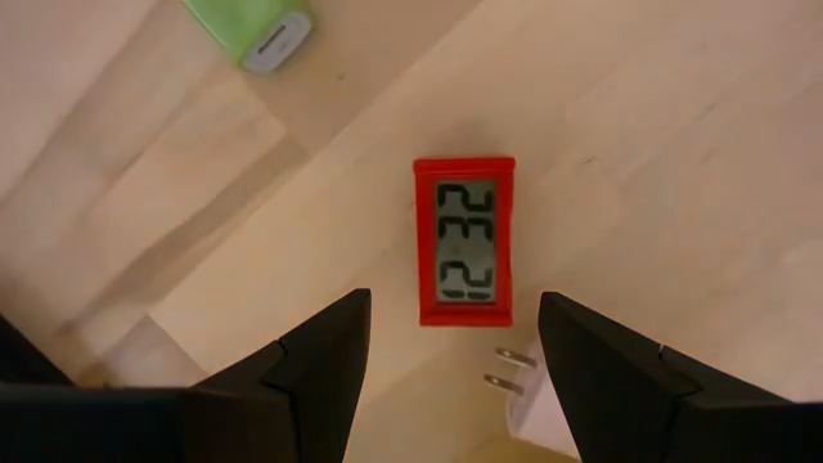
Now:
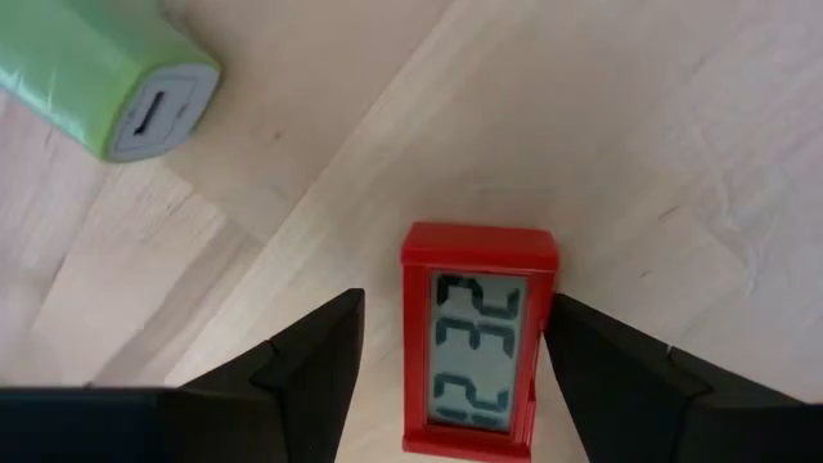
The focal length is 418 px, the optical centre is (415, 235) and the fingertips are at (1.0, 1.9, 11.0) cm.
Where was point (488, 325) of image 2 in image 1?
[473, 218]
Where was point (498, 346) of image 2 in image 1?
[481, 234]
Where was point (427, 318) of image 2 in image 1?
[432, 217]
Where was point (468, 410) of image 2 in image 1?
[465, 289]
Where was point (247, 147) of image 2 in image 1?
[317, 82]
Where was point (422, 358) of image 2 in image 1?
[431, 249]
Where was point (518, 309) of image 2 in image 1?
[492, 203]
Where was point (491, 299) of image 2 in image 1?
[474, 198]
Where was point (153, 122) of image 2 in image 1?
[269, 47]
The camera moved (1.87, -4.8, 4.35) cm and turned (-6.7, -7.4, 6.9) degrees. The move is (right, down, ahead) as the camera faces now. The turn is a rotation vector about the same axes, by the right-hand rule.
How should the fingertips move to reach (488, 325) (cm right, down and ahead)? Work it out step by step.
Match in image 1: (473, 218)
Lens distortion: small
Corrected for the turn = (473, 218) rotated by (6.7, 7.4, -6.9) degrees = (525, 157)
Disparity in y = 157 - 325 = -168 px
Pixels from centre = 157 - 235 = -78 px
Depth = (focal length * move down - pixels from centre * move ahead) / disparity = (418 * (-4.8) - (-78) * 4.35) / (-168) = (-2006.4 - (-339.3)) / (-168) = -1667.1 / (-168) = 9.9 cm
Right of the camera = (x - centre x) * depth / focal length = (488 - 415) * 9.9 / 418 = 1.7 cm
Down from the camera = (y - centre y) * depth / focal length = (325 - 235) * 9.9 / 418 = 2.1 cm
From the fingertips = (right, down, depth) - fingertips = (1.7, 2.1, 9.9) - (1.0, 1.9, 11.0) = (0.7, 0.2, -1.1) cm
Between the fingers? yes
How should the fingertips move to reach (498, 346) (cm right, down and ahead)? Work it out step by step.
Match in image 1: (481, 234)
Lens distortion: small
Corrected for the turn = (481, 234) rotated by (6.7, 7.4, -6.9) degrees = (535, 173)
Disparity in y = 173 - 346 = -173 px
Pixels from centre = 173 - 235 = -62 px
Depth = (focal length * move down - pixels from centre * move ahead) / disparity = (418 * (-4.8) - (-62) * 4.35) / (-173) = (-2006.4 - (-269.7)) / (-173) = -1736.7 / (-173) = 10.0 cm
Right of the camera = (x - centre x) * depth / focal length = (498 - 415) * 10.0 / 418 = 2.0 cm
Down from the camera = (y - centre y) * depth / focal length = (346 - 235) * 10.0 / 418 = 2.7 cm
From the fingertips = (right, down, depth) - fingertips = (2.0, 2.7, 10.0) - (1.0, 1.9, 11.0) = (1.0, 0.8, -1.0) cm
Between the fingers? yes
